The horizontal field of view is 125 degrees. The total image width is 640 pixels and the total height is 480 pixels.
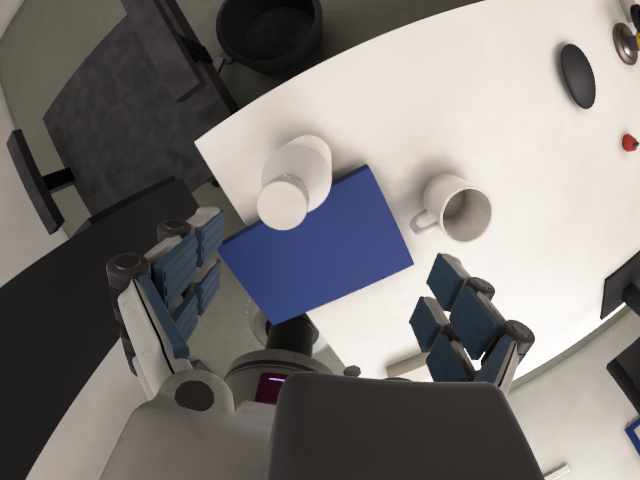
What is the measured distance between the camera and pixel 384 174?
444 millimetres

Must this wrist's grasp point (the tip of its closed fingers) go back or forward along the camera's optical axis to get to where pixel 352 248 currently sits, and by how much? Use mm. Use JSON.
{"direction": "forward", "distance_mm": 310}

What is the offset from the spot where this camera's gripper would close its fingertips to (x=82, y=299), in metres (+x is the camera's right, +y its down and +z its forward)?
(-0.186, 0.027, 0.022)

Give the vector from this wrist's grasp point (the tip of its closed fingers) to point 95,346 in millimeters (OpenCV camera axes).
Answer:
(-171, 61, 15)

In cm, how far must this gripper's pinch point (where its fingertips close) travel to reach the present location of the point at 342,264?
32.4

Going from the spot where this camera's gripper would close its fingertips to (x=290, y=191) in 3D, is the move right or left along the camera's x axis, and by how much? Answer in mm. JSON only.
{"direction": "left", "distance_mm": 23}

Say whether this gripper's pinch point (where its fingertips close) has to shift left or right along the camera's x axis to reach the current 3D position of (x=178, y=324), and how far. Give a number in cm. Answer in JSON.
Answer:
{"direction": "left", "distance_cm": 5.8}

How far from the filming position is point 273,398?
1.867 feet

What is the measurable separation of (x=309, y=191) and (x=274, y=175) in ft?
0.105

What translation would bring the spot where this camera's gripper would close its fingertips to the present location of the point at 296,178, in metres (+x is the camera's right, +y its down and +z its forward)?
(-0.020, -0.064, 0.064)

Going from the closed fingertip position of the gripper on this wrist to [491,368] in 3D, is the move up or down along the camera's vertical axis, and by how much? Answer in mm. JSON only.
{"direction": "down", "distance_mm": 18}

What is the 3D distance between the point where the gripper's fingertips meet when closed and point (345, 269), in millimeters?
329

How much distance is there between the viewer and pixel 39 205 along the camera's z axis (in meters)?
0.519

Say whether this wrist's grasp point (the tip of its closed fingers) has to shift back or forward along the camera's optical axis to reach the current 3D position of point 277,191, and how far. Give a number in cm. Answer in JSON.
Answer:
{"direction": "forward", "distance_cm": 4.7}

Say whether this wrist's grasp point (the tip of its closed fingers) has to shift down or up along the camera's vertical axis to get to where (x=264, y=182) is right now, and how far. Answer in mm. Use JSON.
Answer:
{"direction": "up", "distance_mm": 71}

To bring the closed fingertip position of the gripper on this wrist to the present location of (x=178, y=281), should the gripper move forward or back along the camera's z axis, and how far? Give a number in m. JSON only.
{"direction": "back", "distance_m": 0.053}

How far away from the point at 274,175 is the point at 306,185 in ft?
0.094

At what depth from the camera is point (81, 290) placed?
0.566 feet

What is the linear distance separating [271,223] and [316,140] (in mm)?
196

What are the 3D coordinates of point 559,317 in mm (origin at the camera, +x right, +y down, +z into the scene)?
(614, 199, 556)
